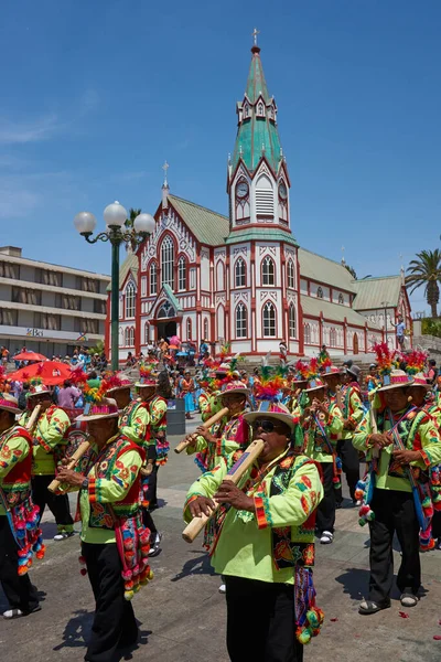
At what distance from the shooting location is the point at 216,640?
4.51 m

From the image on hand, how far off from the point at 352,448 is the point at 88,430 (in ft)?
19.0

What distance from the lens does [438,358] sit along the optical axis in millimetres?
37969

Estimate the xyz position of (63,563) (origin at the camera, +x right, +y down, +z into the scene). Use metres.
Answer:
(-1.92, 2.84, 6.80)

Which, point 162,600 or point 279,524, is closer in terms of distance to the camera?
point 279,524

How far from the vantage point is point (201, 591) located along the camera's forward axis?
18.4 ft

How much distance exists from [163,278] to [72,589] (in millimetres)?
38057

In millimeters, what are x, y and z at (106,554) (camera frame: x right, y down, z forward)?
(-853, 1669, 4148)

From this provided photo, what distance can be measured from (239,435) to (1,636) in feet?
9.00

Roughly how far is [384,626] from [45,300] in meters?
63.0

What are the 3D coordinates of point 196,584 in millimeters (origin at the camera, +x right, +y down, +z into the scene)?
(-250, 2667, 5848)

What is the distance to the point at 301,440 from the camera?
137 inches

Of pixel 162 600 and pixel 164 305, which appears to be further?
pixel 164 305

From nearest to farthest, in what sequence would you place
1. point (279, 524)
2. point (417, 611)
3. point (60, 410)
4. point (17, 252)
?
point (279, 524), point (417, 611), point (60, 410), point (17, 252)

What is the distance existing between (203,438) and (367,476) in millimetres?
1811

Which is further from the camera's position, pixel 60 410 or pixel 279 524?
pixel 60 410

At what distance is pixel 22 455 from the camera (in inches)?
200

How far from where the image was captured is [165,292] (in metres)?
42.3

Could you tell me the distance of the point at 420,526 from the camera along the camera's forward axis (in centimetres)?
533

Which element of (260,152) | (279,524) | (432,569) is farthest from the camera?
(260,152)

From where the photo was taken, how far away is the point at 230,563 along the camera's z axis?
3.14 m

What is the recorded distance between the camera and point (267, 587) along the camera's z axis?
3.09 meters

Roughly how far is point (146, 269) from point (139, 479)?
4066cm
